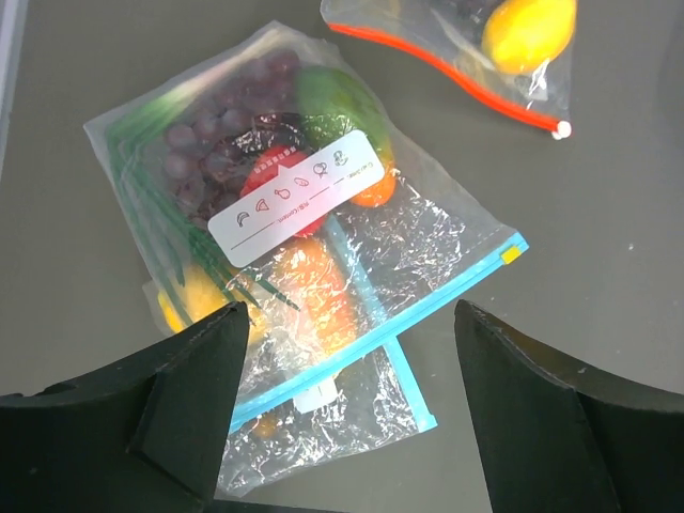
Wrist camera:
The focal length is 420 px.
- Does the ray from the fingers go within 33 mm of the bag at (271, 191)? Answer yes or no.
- no
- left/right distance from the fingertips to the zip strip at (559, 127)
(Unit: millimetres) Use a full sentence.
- The lateral shift required before the jaws line up with the zip strip at (559, 127) is 196 mm right.
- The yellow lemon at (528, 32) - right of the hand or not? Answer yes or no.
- yes
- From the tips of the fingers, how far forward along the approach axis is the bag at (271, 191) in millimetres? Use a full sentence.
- Measured along the approach axis, the fingertips are short of the bag at (271, 191) by 135 mm.
